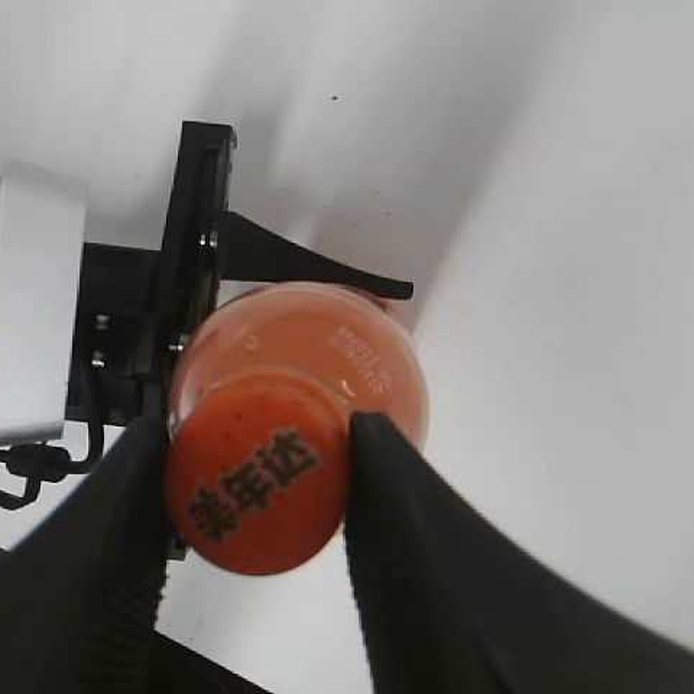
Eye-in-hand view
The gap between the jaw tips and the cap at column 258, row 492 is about 12 millimeters.
